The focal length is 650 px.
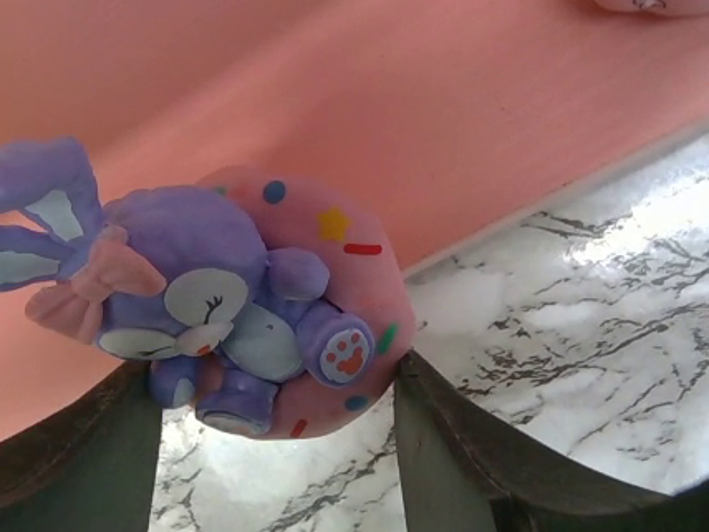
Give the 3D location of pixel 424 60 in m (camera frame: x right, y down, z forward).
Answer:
(0.017, -0.050, 0.161)

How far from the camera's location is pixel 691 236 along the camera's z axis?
0.557 ft

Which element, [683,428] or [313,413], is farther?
[683,428]

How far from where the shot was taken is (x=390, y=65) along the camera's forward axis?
163 mm

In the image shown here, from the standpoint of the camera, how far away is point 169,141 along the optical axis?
0.18m

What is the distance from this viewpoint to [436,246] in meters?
0.16

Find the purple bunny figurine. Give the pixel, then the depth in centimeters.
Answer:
(211, 299), 11.1 centimeters

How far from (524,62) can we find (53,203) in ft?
0.36

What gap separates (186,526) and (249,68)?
0.471 feet

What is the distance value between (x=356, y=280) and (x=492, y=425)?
0.04m

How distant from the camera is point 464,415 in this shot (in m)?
0.10

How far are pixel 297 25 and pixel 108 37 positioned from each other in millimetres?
60

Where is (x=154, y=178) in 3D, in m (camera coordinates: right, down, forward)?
(-0.057, -0.025, 0.181)

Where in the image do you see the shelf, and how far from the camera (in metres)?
(270, 48), 0.173 metres

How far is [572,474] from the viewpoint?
8.0 cm

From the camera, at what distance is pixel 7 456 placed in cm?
8.4

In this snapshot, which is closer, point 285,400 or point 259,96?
point 285,400

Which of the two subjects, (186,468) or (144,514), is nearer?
(144,514)

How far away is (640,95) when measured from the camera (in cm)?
14.7
